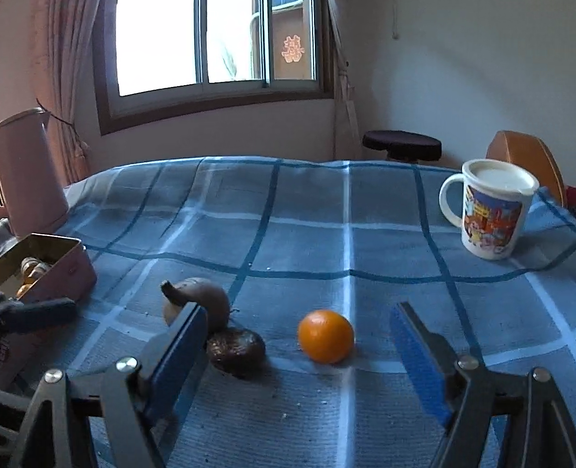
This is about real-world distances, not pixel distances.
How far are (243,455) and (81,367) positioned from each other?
14.6 cm

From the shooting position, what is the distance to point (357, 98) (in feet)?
7.84

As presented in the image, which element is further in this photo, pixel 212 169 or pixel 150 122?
pixel 150 122

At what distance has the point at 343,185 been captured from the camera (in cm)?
37.9

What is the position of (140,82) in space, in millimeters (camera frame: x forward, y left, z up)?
(1116, 740, 749)

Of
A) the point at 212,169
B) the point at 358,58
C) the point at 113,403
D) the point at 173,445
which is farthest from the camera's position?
the point at 358,58

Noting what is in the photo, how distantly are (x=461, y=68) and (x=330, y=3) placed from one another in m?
1.19

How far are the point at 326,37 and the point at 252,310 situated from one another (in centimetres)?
245.2

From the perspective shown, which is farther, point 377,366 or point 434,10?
point 434,10

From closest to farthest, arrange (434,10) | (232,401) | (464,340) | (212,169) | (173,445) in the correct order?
1. (173,445)
2. (232,401)
3. (464,340)
4. (212,169)
5. (434,10)

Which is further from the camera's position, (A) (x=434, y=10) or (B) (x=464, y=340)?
(A) (x=434, y=10)

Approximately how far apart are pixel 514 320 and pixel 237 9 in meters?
2.00

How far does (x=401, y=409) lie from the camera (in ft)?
0.45

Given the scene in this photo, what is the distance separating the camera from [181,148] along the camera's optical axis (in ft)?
4.41

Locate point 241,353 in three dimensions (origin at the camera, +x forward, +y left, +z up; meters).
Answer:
(0.165, 0.030, -0.075)

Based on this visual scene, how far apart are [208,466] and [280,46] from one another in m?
2.31

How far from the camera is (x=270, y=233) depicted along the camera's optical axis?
34.2cm

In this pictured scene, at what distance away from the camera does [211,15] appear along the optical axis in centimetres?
124.4

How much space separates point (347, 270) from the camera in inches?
10.38

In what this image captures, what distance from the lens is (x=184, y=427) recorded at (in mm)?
135

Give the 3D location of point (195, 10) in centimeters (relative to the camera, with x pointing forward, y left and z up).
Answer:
(114.7, 53.2, 125.2)

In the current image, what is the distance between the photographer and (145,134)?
1.16m

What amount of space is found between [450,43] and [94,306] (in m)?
2.60
